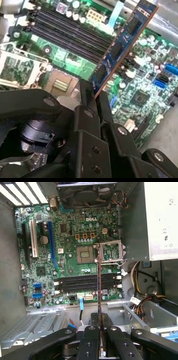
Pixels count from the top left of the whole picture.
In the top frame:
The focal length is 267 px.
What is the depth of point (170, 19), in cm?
26.8
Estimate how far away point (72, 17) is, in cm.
32.4
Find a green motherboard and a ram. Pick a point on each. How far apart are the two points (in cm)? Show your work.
Green motherboard: at (146, 87), depth ≈ 37.2 cm
Ram: at (125, 37), depth ≈ 15.1 cm
Offset in the image plane ≈ 7.0 cm
Depth offset = 37.2 − 15.1 = 22.1 cm
Straight-line distance = √(offset in the image plane² + depth offset²) = √(7.0² + 22.1²) = 23.2 cm
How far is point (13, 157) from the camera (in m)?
0.111
